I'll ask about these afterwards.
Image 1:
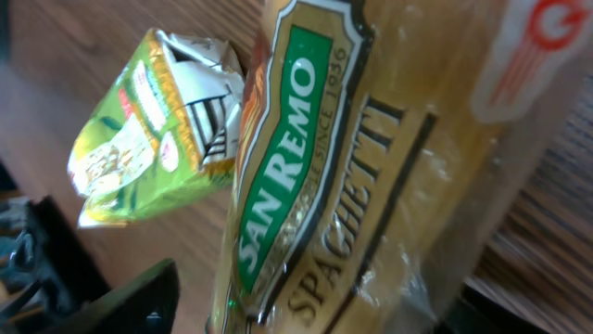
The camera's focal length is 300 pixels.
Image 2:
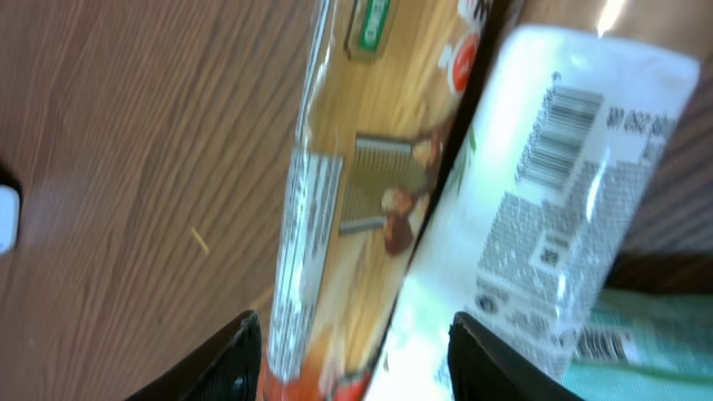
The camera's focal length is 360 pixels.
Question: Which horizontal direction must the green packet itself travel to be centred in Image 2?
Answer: left

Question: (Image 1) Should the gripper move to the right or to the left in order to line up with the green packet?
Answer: left

